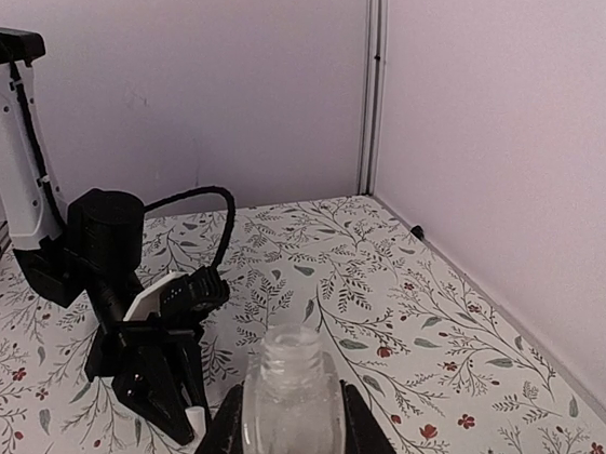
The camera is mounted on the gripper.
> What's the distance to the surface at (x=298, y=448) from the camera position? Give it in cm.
6.2
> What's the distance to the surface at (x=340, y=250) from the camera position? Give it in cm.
55.3
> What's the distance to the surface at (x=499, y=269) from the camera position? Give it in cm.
45.8
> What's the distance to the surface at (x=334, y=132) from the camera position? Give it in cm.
73.0
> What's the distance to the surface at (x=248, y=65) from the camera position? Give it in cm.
62.0
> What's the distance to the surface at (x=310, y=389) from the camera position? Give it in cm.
6.9
